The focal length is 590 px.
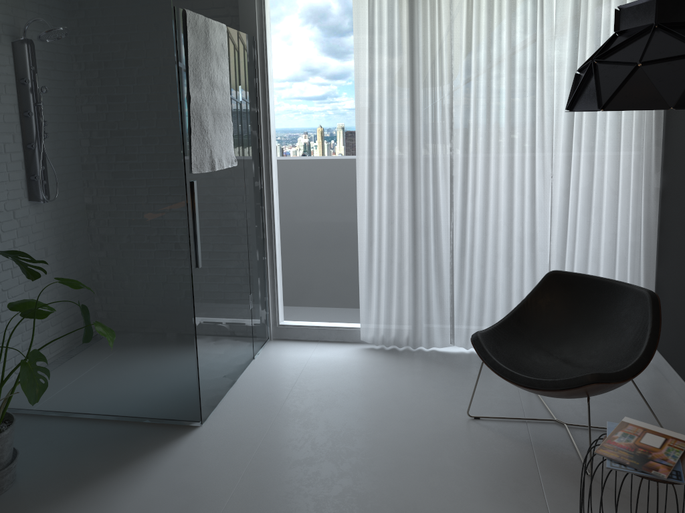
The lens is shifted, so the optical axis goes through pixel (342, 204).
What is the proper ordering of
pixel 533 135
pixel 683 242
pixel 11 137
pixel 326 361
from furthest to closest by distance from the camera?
1. pixel 326 361
2. pixel 533 135
3. pixel 683 242
4. pixel 11 137

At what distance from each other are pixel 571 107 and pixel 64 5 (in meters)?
2.38

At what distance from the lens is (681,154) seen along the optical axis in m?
3.23

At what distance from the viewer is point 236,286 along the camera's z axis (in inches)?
140

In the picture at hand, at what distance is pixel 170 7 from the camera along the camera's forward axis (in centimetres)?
275

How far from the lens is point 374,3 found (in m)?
3.67

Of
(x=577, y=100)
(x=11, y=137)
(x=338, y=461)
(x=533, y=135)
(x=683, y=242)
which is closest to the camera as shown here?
(x=577, y=100)

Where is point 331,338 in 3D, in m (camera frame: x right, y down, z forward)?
(-0.08, 0.95, 4.15)

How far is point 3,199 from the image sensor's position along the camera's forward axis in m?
3.07

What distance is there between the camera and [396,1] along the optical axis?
12.1 feet

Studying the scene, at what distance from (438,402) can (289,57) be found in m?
2.36

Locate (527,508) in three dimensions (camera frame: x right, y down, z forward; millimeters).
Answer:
(739, 1220, 2361)

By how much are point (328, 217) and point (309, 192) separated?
220mm

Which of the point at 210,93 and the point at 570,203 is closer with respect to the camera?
the point at 210,93

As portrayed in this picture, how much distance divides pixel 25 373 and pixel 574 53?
10.7 feet

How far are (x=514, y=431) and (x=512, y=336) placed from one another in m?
0.48

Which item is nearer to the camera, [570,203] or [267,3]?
[570,203]

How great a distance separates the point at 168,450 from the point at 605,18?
336 cm

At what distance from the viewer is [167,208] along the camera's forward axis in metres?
2.91

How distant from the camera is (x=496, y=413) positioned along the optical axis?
3.10 metres

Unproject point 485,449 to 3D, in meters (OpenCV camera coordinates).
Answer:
(0.67, 1.16, 2.78)

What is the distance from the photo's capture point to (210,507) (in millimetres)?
2420

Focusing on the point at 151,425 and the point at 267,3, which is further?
the point at 267,3
